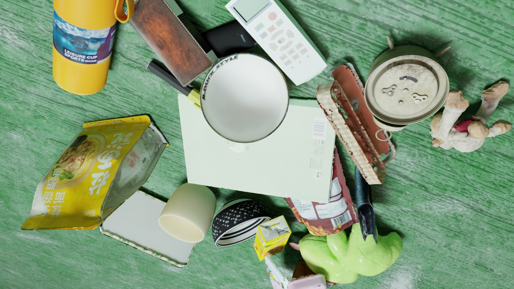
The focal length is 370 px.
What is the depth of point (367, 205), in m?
0.592
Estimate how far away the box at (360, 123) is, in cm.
50.7
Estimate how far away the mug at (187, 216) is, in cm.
74.7
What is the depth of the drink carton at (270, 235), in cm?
76.4
